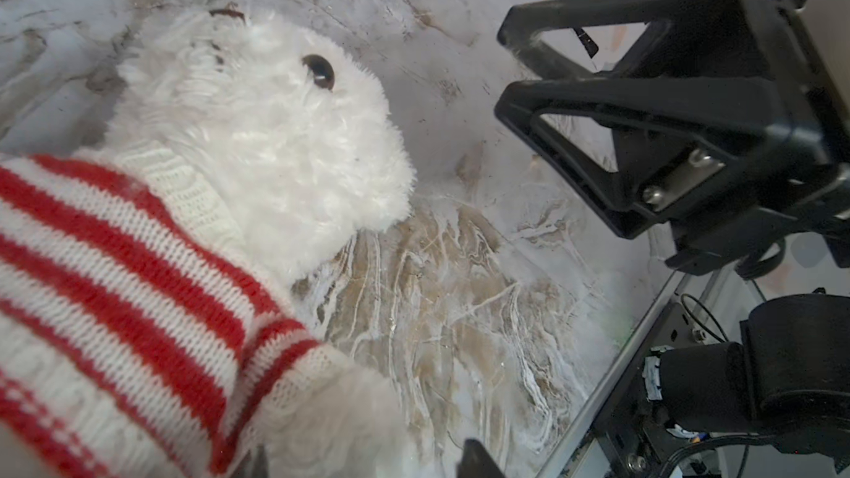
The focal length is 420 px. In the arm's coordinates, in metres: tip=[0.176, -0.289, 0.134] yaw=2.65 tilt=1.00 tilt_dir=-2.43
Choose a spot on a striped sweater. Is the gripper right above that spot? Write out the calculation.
Striped sweater: at (39, 282)
Spot straight below the gripper: (324, 471)
Offset right in the picture ~ -0.072 m
Offset up in the picture ~ 0.039 m
Picture right, in the arm's axes = (cos(yaw), sin(yaw)) = (cos(2.65), sin(2.65)) = (-0.882, 0.472)
Picture up, in the arm's axes = (-sin(yaw), cos(yaw)) = (-0.472, -0.882)
Move = offset right * picture right + offset up * picture up = -0.072 * (-0.882, 0.472) + 0.039 * (-0.472, -0.882) = (0.045, -0.068) m
Goal = tip + move = (0.176, -0.289) + (0.045, -0.068) = (0.221, -0.357) m
Distance to move = sqrt(0.045**2 + (-0.068)**2) = 0.082 m
Lined up (within 0.02 m)? 0.082 >= 0.02, so no
